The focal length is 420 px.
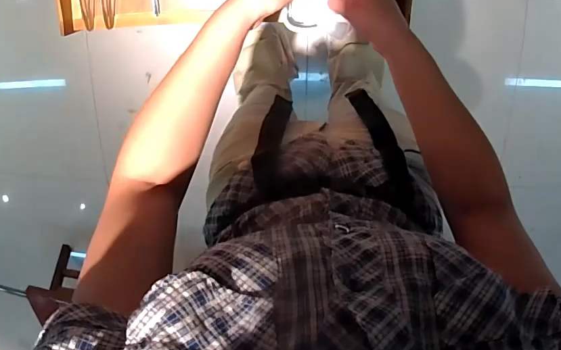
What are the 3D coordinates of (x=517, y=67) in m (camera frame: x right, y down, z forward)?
(0.890, -0.378, 1.334)

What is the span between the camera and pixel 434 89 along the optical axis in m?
0.415

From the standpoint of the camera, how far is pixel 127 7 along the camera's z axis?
2.295ft

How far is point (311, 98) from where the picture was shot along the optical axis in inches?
55.72

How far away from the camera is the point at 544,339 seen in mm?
193

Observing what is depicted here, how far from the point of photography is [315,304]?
0.228 meters

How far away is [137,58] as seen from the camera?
138.3 cm

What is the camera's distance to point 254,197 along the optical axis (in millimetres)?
458

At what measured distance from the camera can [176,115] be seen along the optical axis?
382 mm

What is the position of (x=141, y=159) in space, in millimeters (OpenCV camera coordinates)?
(-128, -12, 368)

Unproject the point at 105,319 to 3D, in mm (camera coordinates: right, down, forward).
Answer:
(-105, 90, 225)

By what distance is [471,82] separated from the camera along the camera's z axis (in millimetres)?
1349
